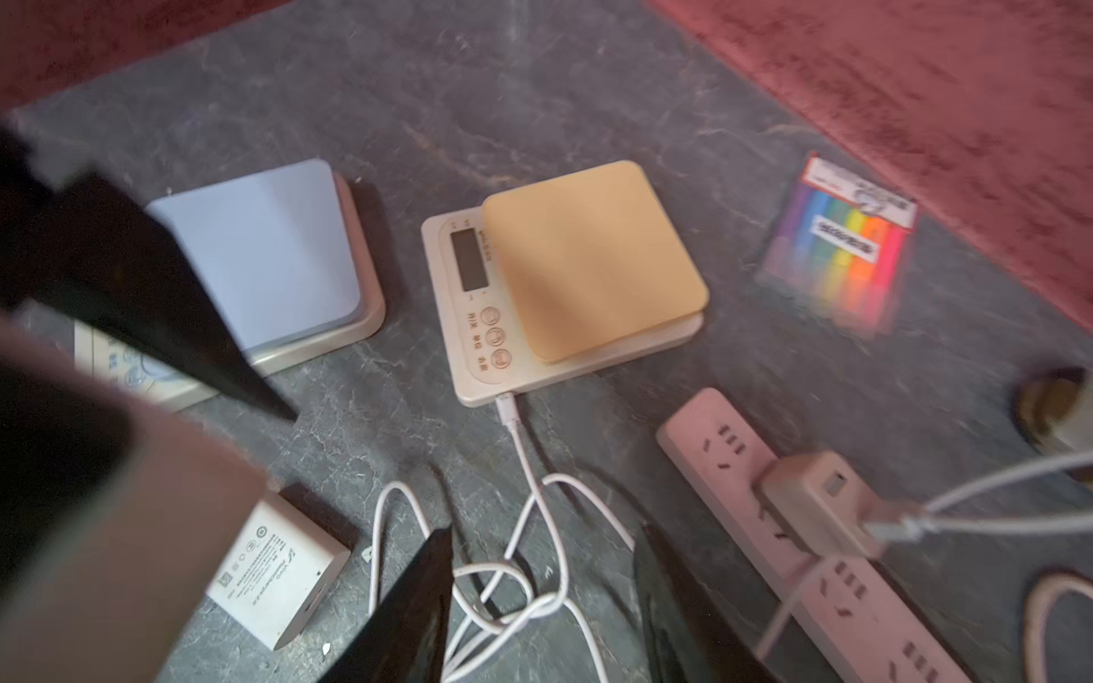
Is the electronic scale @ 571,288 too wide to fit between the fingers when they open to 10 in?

No

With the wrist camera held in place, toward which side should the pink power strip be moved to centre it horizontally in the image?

left

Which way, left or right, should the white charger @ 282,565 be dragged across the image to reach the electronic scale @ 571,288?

right

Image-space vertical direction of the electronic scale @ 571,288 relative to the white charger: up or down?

up

